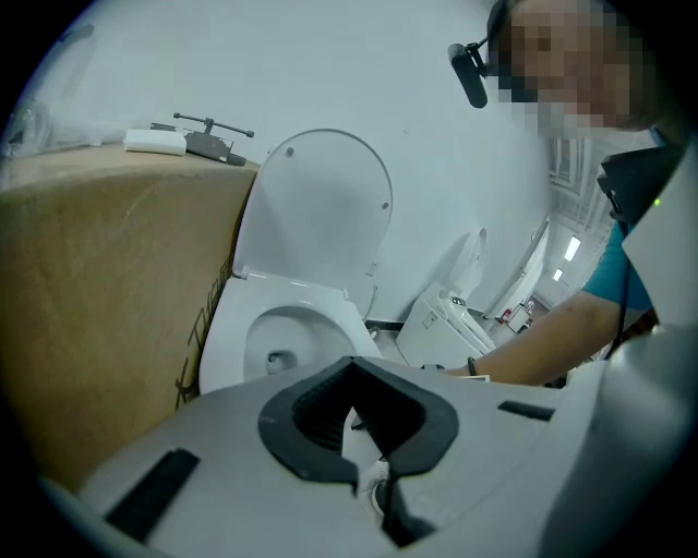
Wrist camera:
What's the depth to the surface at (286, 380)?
6.8 cm.
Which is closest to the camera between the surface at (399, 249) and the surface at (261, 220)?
The surface at (261, 220).
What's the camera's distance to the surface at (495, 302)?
220.2 cm.
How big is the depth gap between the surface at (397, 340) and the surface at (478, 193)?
33.2 cm.
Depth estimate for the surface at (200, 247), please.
14.2 cm.
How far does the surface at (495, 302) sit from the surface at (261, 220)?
327.3 cm.
